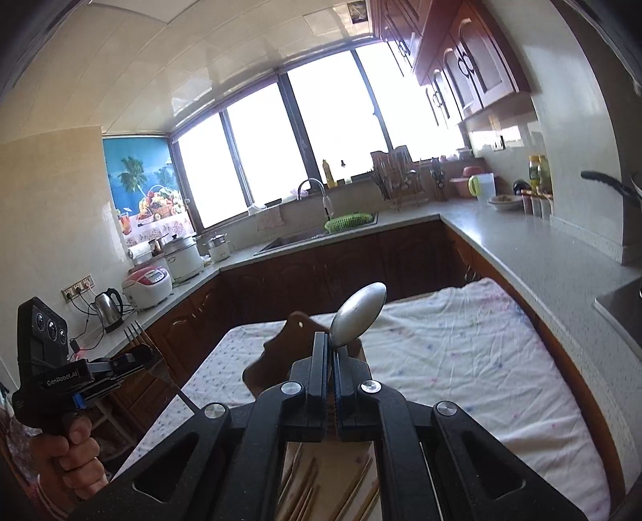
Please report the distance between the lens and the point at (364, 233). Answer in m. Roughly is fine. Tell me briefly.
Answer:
The scene depth at the point at (364, 233) is 1.3 meters.
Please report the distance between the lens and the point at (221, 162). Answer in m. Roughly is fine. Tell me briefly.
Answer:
The scene depth at the point at (221, 162) is 2.0 meters.
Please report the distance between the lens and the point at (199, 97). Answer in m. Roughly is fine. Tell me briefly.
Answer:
The scene depth at the point at (199, 97) is 1.6 meters.
